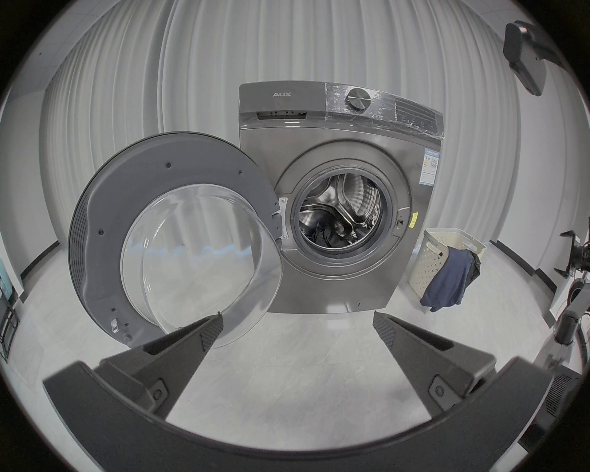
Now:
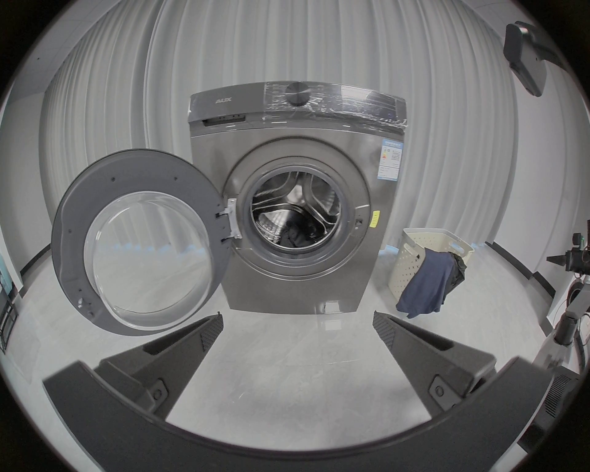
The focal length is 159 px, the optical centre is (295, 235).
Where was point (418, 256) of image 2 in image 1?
[440, 254]
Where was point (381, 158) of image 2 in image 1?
[423, 165]
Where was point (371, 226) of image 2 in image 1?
[410, 226]
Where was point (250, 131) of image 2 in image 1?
[310, 130]
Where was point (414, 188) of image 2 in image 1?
hidden
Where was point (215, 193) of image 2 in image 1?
[273, 191]
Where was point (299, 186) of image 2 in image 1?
[332, 187]
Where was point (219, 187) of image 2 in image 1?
[273, 185]
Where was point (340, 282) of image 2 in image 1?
[376, 280]
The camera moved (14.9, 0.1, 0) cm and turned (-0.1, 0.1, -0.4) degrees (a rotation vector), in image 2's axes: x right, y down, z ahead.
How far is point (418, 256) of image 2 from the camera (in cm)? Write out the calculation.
Match in image 1: (440, 254)
Lens distortion: too large to triangulate
Depth by eye ≈ 58.6 cm
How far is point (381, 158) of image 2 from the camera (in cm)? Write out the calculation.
Match in image 1: (423, 165)
Lens distortion: too large to triangulate
Depth by eye ≈ 36.9 cm
